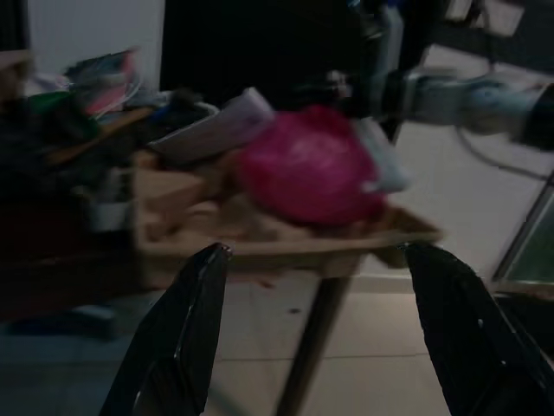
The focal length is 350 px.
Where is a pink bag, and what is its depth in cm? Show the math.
Pixel: (306, 169)
Edge pixels: (239, 180), (368, 158)
Span in pixels = √((368 - 239)² + (180 - 158)²) = 131 px
True span ≈ 15.3 cm
Depth = focal length × true span / span in pixels = 350 × 15.3 / 131 = 40.9 cm
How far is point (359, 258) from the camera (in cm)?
41.7
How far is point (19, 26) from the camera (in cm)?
84.7
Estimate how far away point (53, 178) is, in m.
0.39
